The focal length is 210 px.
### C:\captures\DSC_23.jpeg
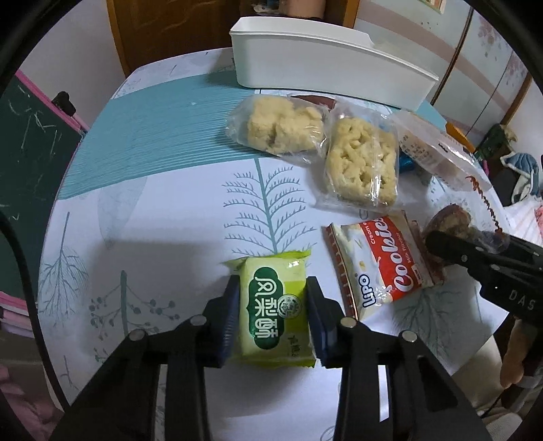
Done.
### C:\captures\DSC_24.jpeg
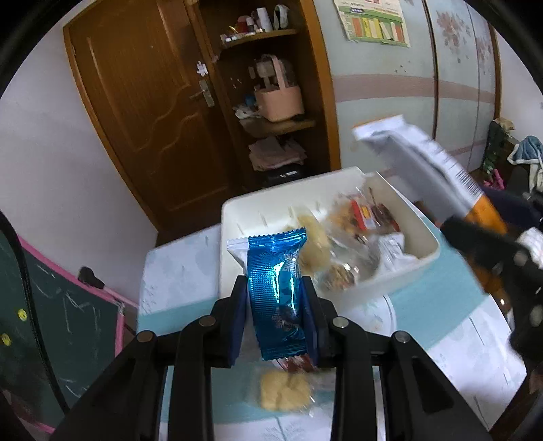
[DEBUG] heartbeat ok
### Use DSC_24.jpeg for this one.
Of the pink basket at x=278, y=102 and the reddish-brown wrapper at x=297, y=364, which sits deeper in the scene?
The pink basket, it's more distant.

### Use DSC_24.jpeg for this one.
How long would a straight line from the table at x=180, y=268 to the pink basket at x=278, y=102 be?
Roughly 777mm.

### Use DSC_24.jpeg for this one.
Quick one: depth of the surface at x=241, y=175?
Approximately 1520mm.

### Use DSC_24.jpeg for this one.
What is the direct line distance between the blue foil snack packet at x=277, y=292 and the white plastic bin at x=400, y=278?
About 229mm.

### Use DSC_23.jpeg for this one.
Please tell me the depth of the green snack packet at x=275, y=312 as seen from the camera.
101mm from the camera.

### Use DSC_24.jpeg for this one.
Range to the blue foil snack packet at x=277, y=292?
Depth: 103mm.

